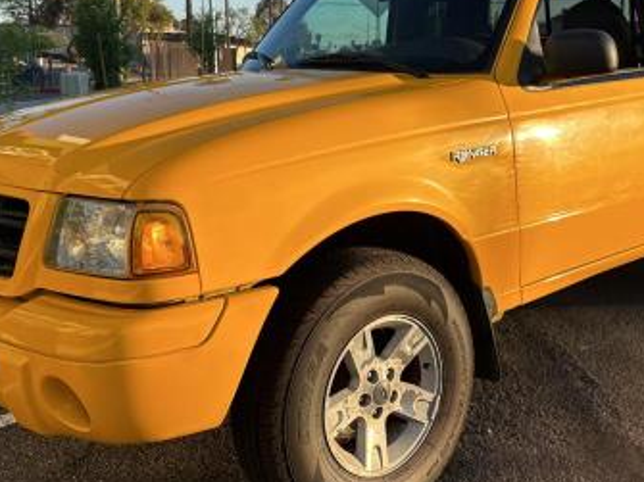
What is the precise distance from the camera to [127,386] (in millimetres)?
2358

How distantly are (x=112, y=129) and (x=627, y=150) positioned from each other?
211 centimetres

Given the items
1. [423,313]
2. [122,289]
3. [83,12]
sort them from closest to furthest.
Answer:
[122,289]
[423,313]
[83,12]

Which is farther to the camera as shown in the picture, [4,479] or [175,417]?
[4,479]

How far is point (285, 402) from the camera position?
257 cm

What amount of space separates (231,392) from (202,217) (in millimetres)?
505

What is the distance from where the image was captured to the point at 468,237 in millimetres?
3030

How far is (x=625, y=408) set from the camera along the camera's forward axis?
3.68 metres

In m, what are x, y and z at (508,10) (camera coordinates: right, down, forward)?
(0.73, -0.91, 3.32)

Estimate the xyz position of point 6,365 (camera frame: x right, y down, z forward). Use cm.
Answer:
(-89, 35, 257)

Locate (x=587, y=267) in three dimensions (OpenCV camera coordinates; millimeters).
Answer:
(1119, 114, 3613)

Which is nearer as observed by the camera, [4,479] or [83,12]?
[4,479]

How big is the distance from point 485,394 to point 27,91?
28.3ft

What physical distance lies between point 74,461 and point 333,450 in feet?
3.97

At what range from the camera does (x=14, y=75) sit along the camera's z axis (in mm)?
10045

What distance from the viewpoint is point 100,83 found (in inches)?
900

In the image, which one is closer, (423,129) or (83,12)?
(423,129)

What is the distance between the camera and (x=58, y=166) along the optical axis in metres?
2.61

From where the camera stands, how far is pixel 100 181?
8.07 feet

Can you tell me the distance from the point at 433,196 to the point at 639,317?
2.43 meters

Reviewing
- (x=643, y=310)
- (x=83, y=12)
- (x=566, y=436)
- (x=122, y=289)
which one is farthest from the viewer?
(x=83, y=12)

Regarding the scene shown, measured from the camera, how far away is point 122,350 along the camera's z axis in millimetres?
2337

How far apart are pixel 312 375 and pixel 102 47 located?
21.5 meters
